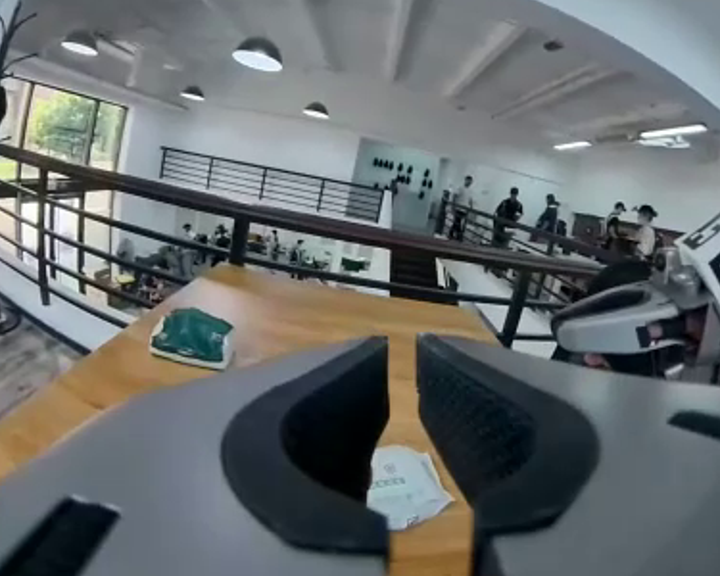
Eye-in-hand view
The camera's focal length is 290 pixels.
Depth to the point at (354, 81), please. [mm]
5635 mm
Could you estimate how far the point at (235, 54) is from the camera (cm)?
221.4 cm
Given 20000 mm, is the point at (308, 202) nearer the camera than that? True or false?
true
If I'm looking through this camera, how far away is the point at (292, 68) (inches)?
218.2 in
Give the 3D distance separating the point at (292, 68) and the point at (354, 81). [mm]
1575 mm
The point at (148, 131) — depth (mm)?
5600 mm
